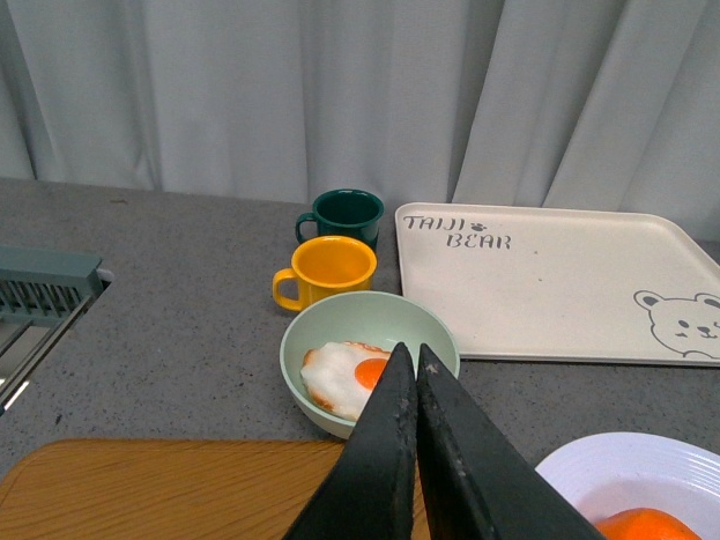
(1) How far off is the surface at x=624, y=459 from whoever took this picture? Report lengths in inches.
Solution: Approximately 12.2 inches
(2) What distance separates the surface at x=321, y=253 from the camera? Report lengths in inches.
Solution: Approximately 17.1 inches
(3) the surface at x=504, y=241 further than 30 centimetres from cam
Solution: Yes
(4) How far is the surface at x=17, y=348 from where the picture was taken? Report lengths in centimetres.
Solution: Approximately 46.8 centimetres
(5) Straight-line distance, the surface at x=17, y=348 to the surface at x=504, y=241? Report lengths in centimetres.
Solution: Approximately 55.3 centimetres
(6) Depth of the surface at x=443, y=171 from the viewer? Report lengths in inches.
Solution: Approximately 23.4 inches
